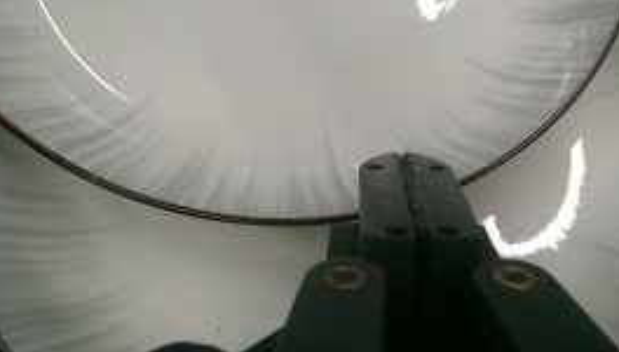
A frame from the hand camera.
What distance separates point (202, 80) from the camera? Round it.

15 cm

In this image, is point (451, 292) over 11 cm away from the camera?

No

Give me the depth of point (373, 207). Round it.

9 cm

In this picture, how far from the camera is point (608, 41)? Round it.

12 cm

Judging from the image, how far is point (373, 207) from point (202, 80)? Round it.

9 cm

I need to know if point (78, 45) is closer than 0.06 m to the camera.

No

